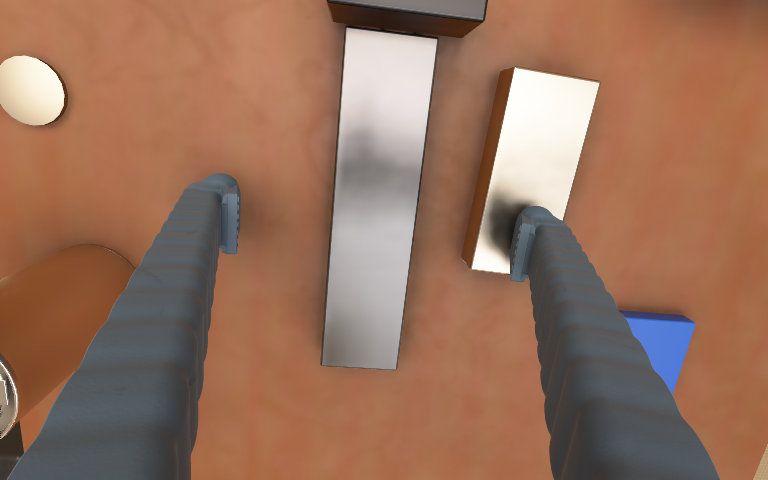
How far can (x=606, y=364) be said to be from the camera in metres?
0.110

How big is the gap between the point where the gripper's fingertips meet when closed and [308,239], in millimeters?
61

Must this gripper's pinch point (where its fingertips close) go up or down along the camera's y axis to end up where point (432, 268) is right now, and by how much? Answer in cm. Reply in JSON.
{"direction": "down", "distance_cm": 3.4}

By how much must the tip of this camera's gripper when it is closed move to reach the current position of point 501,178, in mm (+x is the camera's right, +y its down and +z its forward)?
(84, -30, -7)

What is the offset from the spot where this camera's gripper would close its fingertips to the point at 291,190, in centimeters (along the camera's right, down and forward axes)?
(-6.4, -2.5, 1.7)

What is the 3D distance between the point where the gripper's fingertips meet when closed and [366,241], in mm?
16

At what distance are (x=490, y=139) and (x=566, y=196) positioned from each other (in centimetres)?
6.6

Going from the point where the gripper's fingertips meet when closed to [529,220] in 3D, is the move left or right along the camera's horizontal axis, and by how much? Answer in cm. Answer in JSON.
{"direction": "right", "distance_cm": 9.5}

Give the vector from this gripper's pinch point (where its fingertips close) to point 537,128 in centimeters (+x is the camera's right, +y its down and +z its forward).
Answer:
(10.6, -6.2, -1.5)

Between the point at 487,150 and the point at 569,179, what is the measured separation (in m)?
0.059

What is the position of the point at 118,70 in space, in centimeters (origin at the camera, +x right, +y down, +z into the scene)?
(-17.8, -11.4, 29.1)

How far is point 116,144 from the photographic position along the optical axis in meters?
0.304

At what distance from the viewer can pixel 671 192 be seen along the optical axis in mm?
337

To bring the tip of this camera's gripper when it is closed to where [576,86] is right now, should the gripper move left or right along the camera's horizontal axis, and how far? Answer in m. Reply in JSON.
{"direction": "right", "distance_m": 0.129}

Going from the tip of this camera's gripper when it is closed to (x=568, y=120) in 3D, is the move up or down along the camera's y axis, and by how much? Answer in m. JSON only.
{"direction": "up", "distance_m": 0.067}

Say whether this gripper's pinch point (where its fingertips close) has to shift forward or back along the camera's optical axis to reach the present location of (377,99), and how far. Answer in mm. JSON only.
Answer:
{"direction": "back", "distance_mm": 22}

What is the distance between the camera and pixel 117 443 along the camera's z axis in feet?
0.226

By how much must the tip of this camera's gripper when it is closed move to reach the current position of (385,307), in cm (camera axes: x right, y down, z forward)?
(0.5, 6.2, 1.9)

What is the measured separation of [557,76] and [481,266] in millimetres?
135

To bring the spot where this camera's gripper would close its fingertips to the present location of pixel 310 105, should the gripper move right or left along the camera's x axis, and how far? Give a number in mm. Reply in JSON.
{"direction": "left", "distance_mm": 48}
